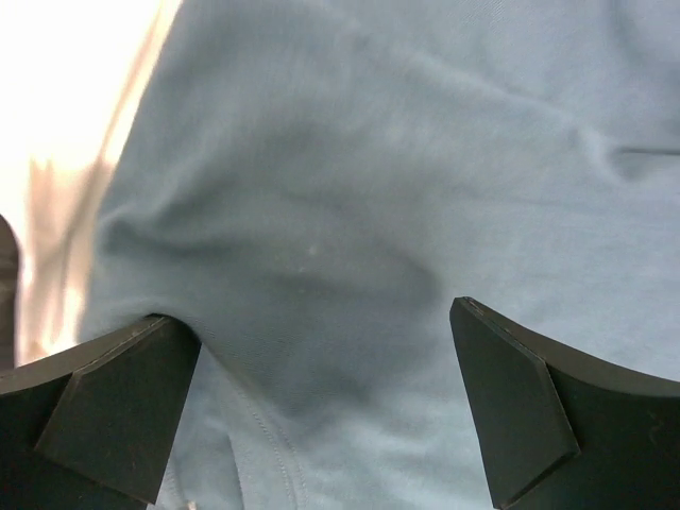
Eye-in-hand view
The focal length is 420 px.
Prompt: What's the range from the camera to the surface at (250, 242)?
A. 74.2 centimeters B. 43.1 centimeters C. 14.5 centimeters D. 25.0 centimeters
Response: C

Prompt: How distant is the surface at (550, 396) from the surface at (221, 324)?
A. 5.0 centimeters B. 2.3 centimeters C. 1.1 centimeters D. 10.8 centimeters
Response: D

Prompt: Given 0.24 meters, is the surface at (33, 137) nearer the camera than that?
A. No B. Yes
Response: B

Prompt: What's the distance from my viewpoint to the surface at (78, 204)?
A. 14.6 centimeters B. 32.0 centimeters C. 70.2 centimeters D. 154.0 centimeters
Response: A

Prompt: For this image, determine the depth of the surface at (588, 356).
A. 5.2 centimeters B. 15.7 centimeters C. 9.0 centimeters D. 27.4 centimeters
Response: C

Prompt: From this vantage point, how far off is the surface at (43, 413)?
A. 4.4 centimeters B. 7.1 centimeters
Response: B

